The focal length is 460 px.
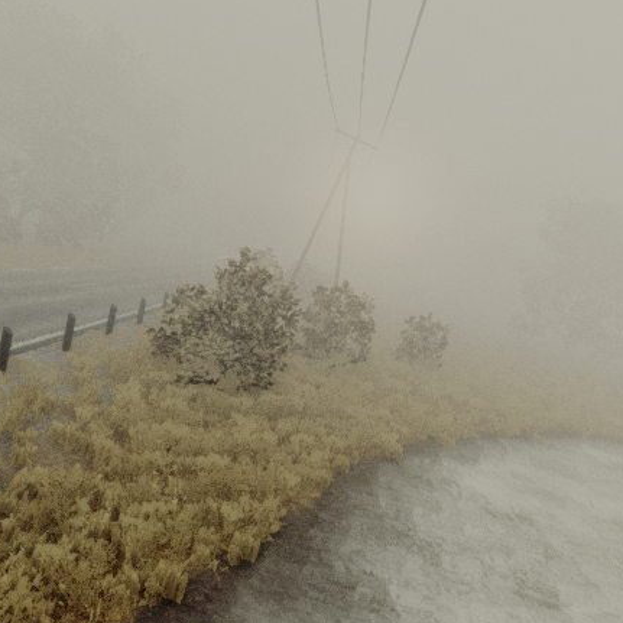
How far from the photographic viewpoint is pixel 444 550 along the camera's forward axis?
26.3 feet

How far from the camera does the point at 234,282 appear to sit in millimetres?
12178

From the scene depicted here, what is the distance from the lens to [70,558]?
562cm

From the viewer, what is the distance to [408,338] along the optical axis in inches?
829

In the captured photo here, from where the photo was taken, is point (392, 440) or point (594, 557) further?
point (392, 440)

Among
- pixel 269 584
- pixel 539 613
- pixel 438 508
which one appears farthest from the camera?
pixel 438 508

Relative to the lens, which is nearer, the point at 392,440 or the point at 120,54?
the point at 392,440

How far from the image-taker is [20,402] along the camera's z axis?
8.39 metres

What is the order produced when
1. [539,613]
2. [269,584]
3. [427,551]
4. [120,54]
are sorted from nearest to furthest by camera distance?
1. [269,584]
2. [539,613]
3. [427,551]
4. [120,54]

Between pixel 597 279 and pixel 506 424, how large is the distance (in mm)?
32859

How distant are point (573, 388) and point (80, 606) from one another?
996 inches

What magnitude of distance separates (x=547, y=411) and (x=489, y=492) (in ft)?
31.1

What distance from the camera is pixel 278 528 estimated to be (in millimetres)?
6899

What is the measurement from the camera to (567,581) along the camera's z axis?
7891 mm

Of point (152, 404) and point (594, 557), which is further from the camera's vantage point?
point (152, 404)

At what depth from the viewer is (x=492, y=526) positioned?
30.1 feet

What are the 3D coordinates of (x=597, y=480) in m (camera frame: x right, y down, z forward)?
(8.30, 4.89, 12.89)

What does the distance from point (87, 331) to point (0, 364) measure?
15.3ft

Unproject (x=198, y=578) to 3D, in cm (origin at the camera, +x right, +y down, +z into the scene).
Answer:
(-140, 341, 622)

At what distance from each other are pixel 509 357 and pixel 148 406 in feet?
93.0

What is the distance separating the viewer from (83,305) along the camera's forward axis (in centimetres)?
1848

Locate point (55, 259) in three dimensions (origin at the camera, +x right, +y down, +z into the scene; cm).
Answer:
(-1598, -333, 3066)
